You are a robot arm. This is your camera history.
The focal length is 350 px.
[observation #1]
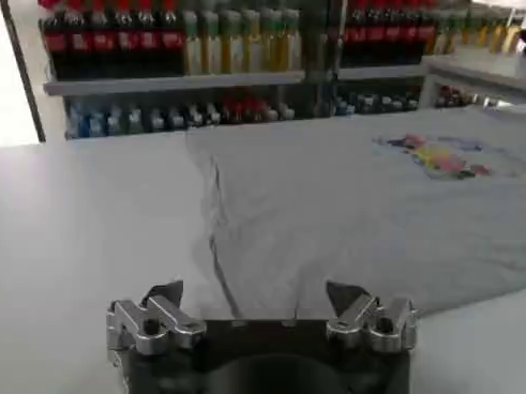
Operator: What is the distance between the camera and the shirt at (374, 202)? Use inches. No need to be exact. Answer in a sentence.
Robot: I'd say 14in.
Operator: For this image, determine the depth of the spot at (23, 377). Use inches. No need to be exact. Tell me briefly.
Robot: About 7in.
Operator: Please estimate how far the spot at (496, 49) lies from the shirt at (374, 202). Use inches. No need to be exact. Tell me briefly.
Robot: ~61in
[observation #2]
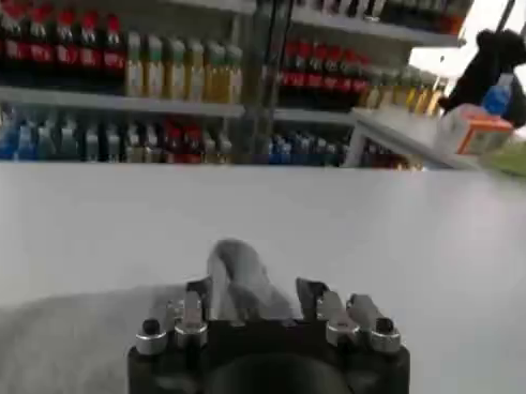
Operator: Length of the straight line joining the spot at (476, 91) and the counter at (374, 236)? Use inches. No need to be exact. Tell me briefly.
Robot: 48in
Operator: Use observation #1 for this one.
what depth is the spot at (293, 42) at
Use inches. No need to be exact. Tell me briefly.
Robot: Somewhere near 50in.
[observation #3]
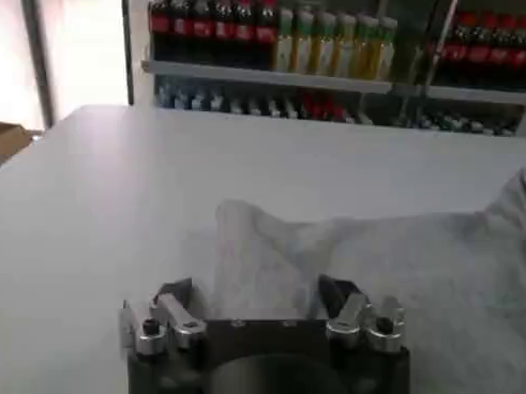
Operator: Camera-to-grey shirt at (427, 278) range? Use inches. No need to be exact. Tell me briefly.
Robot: Roughly 9in from the viewpoint.
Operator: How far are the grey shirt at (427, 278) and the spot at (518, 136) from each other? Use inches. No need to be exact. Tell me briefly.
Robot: Roughly 51in.
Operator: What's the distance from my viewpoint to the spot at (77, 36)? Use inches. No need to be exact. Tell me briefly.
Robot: Estimated at 66in.
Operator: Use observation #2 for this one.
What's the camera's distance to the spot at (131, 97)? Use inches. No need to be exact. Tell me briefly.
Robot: Roughly 46in from the viewpoint.
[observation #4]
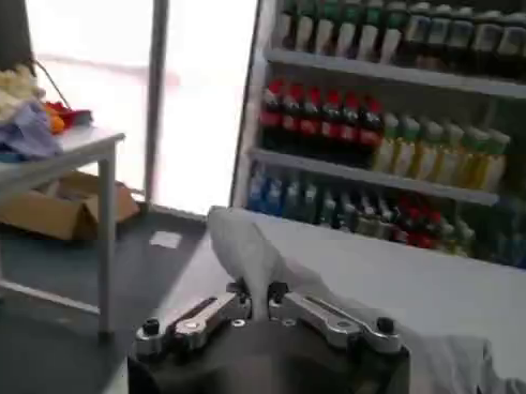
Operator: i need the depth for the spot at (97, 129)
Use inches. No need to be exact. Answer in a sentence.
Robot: It's roughly 39in from the lens.
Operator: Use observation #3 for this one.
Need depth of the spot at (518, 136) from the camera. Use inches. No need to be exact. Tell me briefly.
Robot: Around 50in.
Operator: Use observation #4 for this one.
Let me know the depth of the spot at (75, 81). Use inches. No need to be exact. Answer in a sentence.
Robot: It's 78in away.
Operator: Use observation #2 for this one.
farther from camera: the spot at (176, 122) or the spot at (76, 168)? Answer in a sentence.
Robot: The spot at (176, 122) is farther.
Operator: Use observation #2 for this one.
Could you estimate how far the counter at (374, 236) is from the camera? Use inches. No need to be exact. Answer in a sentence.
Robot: Its depth is about 19in.
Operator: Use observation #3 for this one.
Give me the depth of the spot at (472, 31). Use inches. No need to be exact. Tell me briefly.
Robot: 50in or so.
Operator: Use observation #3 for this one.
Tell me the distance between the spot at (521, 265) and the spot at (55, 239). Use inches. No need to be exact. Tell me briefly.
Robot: ~13in
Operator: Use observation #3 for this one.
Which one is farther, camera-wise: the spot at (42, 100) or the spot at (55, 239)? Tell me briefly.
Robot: Looks like the spot at (42, 100).
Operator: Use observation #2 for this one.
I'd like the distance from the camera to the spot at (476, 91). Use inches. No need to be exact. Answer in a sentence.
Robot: That's 55in.
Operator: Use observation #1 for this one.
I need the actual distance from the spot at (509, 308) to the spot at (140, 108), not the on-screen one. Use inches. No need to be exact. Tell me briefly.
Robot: Just about 52in.
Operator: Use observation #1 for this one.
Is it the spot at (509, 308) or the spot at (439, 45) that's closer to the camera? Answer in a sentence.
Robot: That would be the spot at (509, 308).
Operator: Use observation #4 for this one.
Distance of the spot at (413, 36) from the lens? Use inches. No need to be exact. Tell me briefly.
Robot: Roughly 47in.
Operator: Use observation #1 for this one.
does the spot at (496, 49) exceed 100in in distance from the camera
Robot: no
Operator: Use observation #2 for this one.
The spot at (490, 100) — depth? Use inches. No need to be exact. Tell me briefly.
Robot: 45in or so.
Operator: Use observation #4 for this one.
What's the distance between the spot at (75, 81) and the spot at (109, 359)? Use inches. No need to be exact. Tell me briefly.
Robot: Estimated: 63in.
